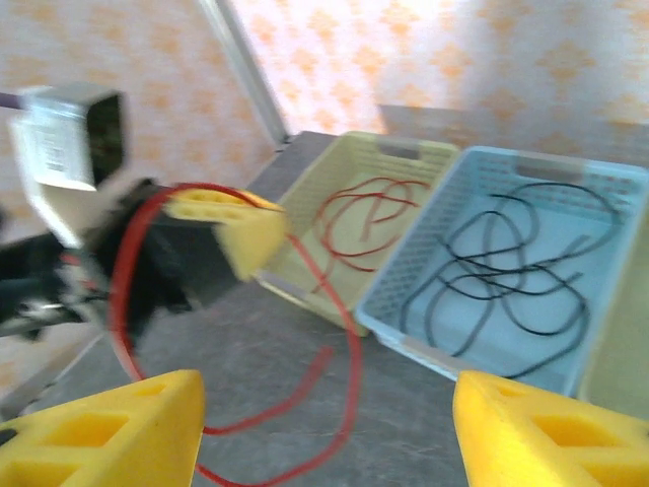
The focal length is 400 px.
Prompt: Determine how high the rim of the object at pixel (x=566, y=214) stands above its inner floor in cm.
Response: 8.1 cm

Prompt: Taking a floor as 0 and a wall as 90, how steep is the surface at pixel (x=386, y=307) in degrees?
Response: 88°

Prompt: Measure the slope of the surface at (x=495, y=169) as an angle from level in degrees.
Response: 85°

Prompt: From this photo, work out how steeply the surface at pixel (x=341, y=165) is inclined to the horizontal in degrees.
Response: 86°

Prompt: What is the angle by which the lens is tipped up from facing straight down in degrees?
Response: 45°

